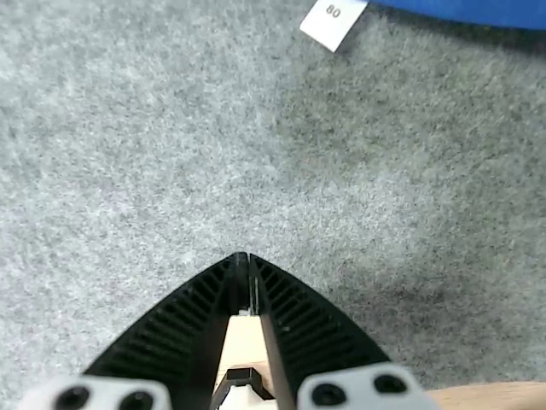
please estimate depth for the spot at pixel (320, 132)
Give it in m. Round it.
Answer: The camera is 0.14 metres from the spot at pixel (320, 132).
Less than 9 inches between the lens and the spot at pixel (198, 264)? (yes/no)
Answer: Yes.
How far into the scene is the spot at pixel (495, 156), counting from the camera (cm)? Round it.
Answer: Estimated at 15 centimetres.
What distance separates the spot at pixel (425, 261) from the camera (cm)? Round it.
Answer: 16 centimetres.
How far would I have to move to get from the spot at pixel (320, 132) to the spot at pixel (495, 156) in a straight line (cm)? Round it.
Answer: About 7 centimetres apart.
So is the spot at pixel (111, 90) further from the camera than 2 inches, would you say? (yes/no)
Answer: Yes.
